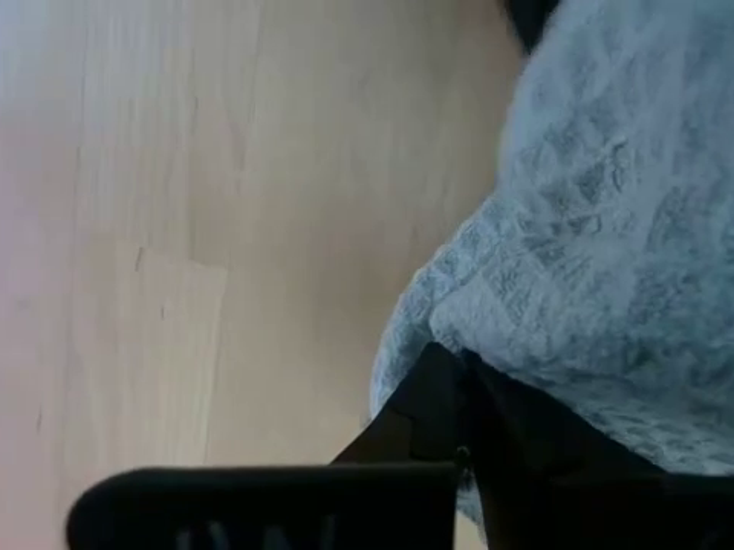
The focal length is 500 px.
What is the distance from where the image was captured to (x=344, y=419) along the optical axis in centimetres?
13.0

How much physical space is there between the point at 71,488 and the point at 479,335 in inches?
5.46

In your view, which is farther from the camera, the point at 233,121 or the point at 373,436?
the point at 233,121

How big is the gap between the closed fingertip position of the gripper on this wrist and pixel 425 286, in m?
0.019

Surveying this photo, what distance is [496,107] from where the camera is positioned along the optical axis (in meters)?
0.104

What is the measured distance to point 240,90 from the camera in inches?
4.62

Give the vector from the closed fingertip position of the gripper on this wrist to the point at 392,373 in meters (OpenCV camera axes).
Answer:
(-0.014, 0.002, 0.003)

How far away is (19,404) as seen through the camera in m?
0.156

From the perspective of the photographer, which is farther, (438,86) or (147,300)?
(147,300)

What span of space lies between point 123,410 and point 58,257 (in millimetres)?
46

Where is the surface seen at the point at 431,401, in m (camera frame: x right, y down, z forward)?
(0.010, 0.018, 0.072)

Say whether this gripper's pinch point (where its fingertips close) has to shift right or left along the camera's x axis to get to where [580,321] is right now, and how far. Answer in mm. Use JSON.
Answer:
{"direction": "right", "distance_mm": 20}

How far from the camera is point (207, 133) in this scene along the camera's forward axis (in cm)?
12.2

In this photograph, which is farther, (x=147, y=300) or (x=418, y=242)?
(x=147, y=300)

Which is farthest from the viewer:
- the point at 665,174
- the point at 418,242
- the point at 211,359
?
the point at 211,359

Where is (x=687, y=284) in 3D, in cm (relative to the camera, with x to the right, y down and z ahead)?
(6.0, 0.2, 8.7)

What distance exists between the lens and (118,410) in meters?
0.147

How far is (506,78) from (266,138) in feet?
0.183

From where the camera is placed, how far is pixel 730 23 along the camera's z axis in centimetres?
7.9

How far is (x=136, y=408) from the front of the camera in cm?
14.6

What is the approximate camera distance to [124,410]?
0.147 metres

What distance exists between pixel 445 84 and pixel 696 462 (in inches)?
3.66

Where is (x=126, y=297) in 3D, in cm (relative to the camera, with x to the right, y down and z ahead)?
(-6.4, 0.6, 13.8)

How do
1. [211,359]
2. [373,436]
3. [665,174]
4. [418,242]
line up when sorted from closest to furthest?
[373,436] → [665,174] → [418,242] → [211,359]

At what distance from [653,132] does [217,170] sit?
0.096 metres

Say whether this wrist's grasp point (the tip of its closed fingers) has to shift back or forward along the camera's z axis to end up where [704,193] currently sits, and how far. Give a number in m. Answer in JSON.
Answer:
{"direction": "back", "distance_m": 0.023}
